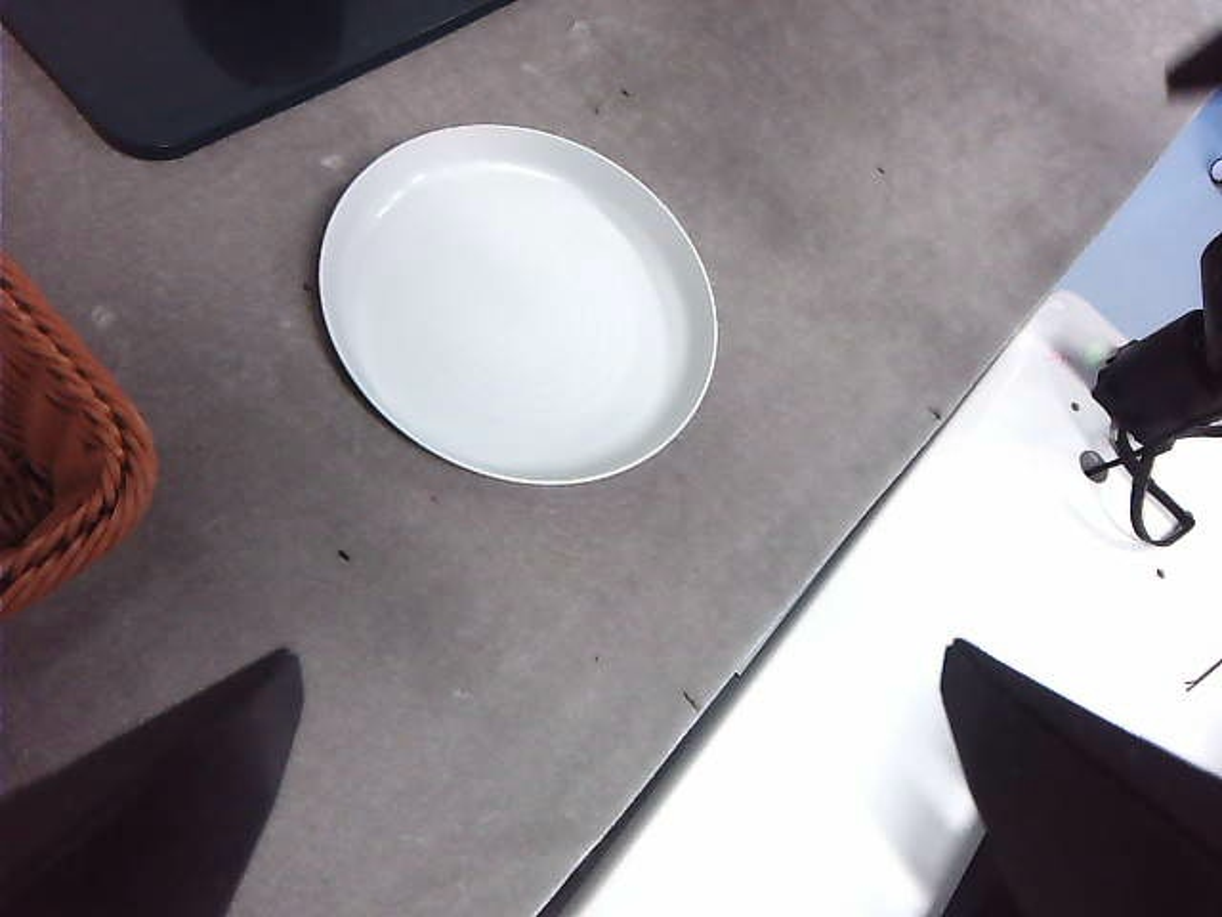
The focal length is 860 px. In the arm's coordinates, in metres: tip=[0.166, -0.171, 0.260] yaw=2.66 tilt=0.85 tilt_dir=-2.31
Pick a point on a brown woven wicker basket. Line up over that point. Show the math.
Brown woven wicker basket: pixel (79, 459)
Going straight down, the gripper lands at: (454, 804)
Gap right in the picture ≈ -0.138 m
Gap up in the picture ≈ 0.100 m
Picture right, in the arm's axes = (cos(yaw), sin(yaw)) = (cos(2.66), sin(2.66)) = (-0.886, 0.463)
Picture up, in the arm's axes = (-sin(yaw), cos(yaw)) = (-0.463, -0.886)
Move = gap right * picture right + gap up * picture up = -0.138 * (-0.886, 0.463) + 0.100 * (-0.463, -0.886) = (0.076, -0.152) m
Target = tip + move = (0.166, -0.171) + (0.076, -0.152) = (0.242, -0.323) m
Distance to move = sqrt(0.076^2 + (-0.152)^2) = 0.170 m
Lined up before the move (within 0.02 m)? 0.170 >= 0.02, so no
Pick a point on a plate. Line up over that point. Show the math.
Plate: pixel (520, 310)
Going straight down, the gripper lands at: (454, 804)
Gap right in the picture ≈ 0.011 m
Gap up in the picture ≈ 0.219 m
Picture right, in the arm's axes = (cos(yaw), sin(yaw)) = (cos(2.66), sin(2.66)) = (-0.886, 0.463)
Picture up, in the arm's axes = (-sin(yaw), cos(yaw)) = (-0.463, -0.886)
Move = gap right * picture right + gap up * picture up = 0.011 * (-0.886, 0.463) + 0.219 * (-0.463, -0.886) = (-0.111, -0.189) m
Target = tip + move = (0.166, -0.171) + (-0.111, -0.189) = (0.055, -0.360) m
Distance to move = sqrt((-0.111)^2 + (-0.189)^2) = 0.219 m
Lined up before the move (within 0.02 m)? 0.219 >= 0.02, so no
